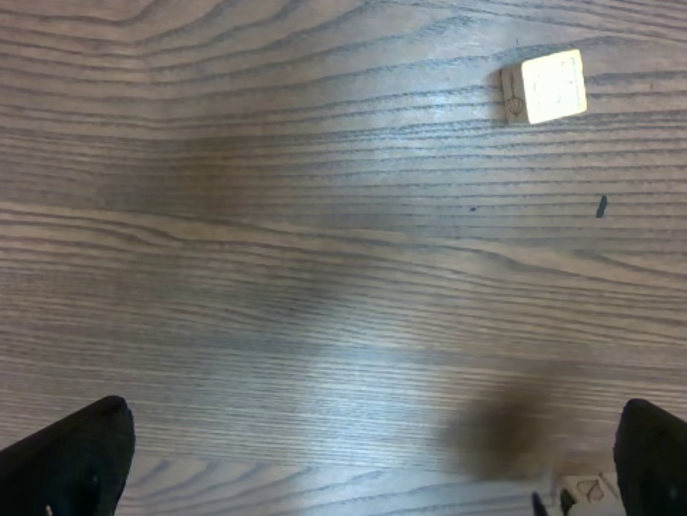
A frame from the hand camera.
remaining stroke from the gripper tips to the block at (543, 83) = 168 mm
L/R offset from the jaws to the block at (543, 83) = right: 85 mm
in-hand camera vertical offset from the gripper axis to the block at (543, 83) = up: 50 mm
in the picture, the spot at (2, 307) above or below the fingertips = above
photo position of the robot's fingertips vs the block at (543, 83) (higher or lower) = lower
